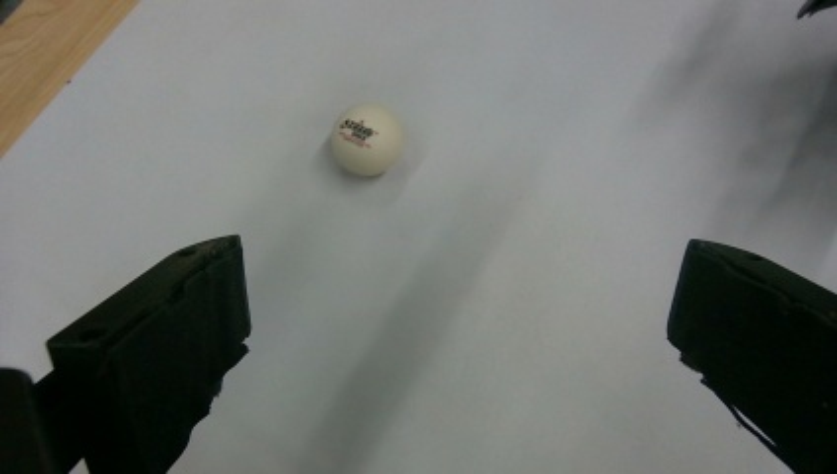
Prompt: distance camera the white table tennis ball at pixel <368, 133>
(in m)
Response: 0.223 metres

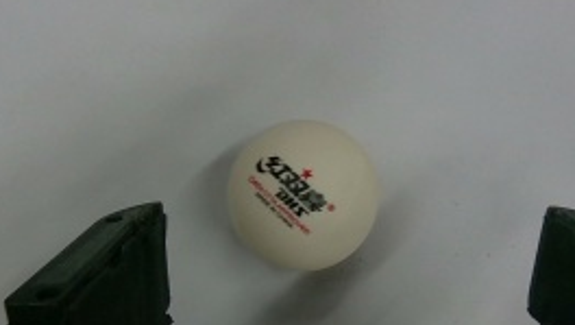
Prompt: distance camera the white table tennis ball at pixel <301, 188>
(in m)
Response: 0.105 metres

